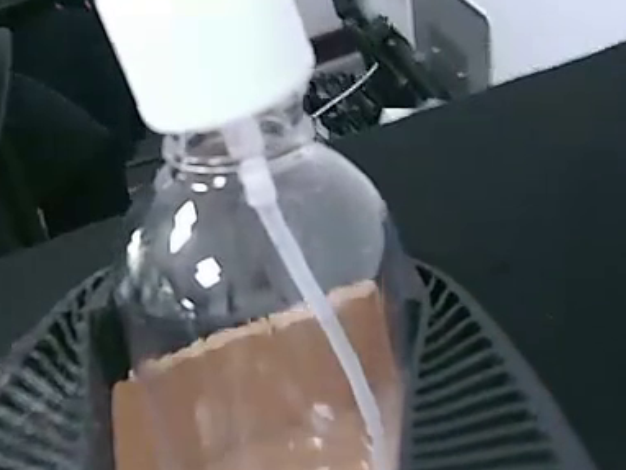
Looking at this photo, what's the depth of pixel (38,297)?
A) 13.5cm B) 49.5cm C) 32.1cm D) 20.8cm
C)
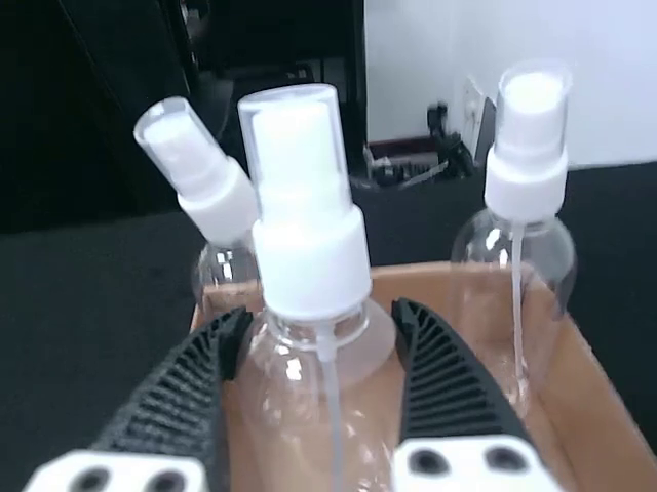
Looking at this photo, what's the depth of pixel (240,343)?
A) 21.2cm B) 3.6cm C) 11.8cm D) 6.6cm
C)
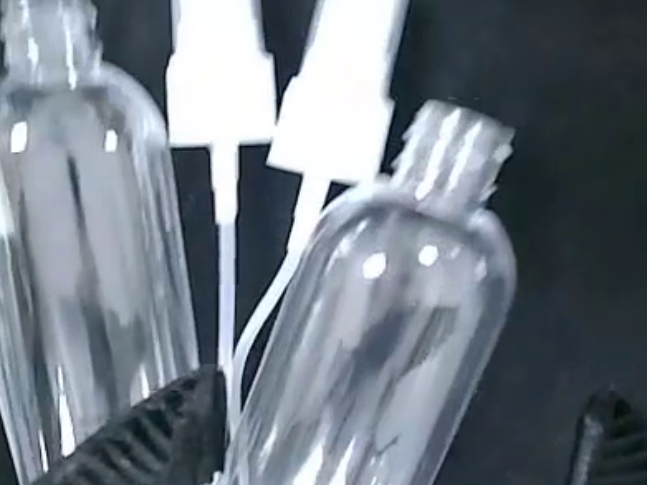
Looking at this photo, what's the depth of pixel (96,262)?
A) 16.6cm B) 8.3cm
A)
